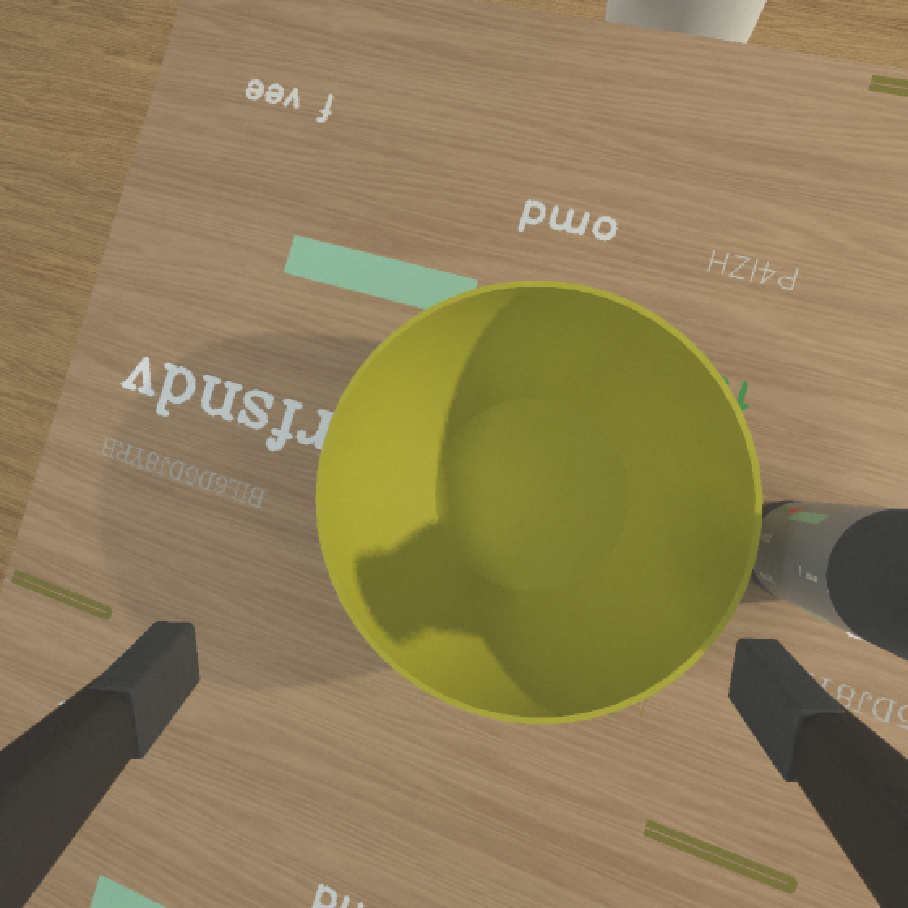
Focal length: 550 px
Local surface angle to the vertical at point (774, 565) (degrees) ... 0°
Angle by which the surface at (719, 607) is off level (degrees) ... 83°
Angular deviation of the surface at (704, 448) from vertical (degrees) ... 23°
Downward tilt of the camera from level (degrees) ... 80°
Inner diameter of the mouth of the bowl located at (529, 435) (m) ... 0.161m
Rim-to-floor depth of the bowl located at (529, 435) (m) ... 0.065m
